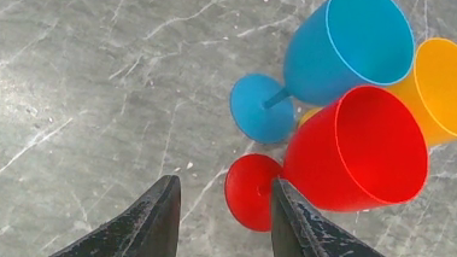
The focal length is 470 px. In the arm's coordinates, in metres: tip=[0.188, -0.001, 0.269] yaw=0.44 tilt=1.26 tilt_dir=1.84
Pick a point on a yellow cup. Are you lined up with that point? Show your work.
Yellow cup: at (443, 91)
Spot straight below the gripper: (80, 254)
Error right in the picture ~ 0.272 m
Error up in the picture ~ 0.143 m
Picture right, in the arm's axes = (cos(yaw), sin(yaw)) = (cos(0.44), sin(0.44)) = (0.905, 0.426)
Picture up, in the arm's axes = (-sin(yaw), cos(yaw)) = (-0.426, 0.905)
Move = error right * picture right + error up * picture up = 0.272 * (0.905, 0.426) + 0.143 * (-0.426, 0.905) = (0.185, 0.245) m
Goal = tip + move = (0.188, -0.001) + (0.185, 0.245) = (0.373, 0.244) m
Distance to move = sqrt(0.185**2 + 0.245**2) = 0.307 m
Lined up (within 0.02 m)? 0.307 >= 0.02, so no
